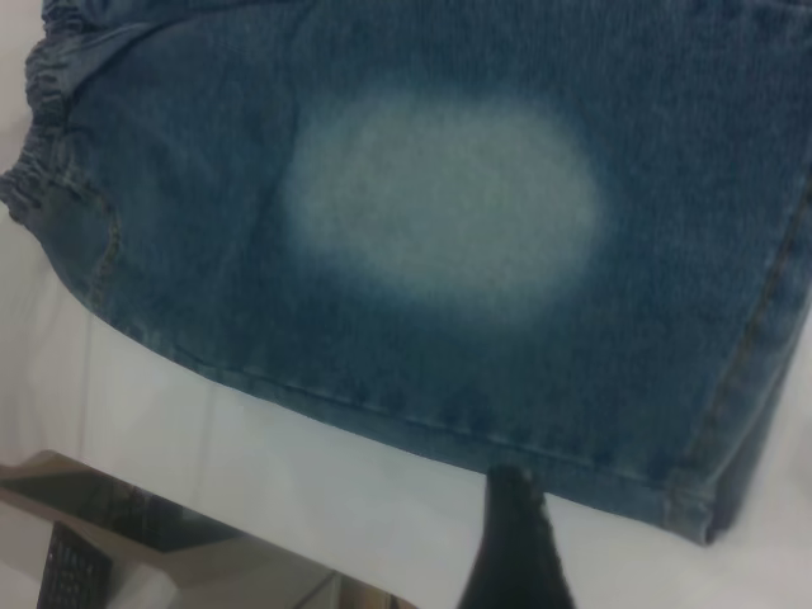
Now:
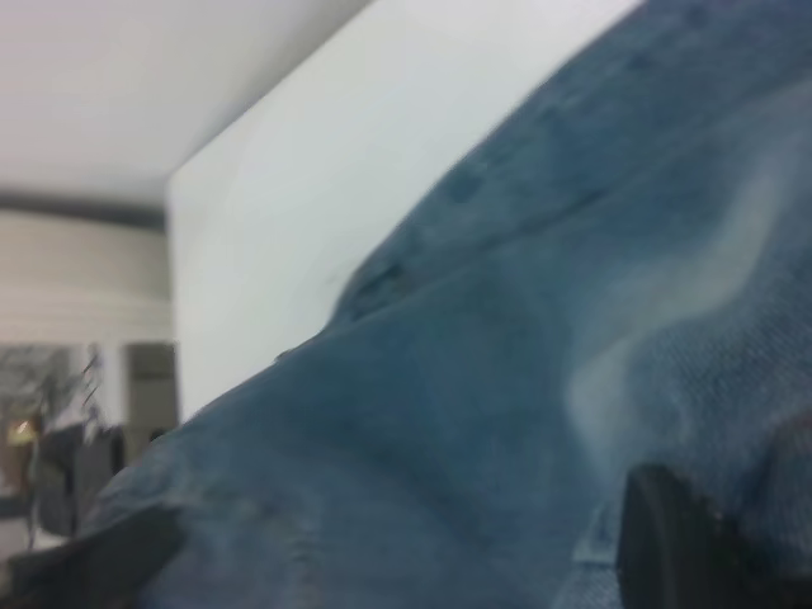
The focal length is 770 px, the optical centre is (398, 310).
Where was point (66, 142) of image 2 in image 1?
out of view
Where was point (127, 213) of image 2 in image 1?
out of view
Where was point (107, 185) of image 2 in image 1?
out of view
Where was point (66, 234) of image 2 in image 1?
out of view
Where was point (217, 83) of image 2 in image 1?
out of view
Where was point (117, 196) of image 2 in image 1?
out of view
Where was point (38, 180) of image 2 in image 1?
out of view
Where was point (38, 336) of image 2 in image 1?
out of view
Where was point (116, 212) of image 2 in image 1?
out of view
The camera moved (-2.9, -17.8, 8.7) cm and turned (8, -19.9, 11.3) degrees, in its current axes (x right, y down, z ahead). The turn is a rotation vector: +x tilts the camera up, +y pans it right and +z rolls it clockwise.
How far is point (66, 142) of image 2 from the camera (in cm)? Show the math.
In image 1: out of view, so can't triangulate
Depth ~ 71.1 cm
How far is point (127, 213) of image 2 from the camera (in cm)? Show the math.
In image 1: out of view, so can't triangulate
Depth ~ 93.9 cm
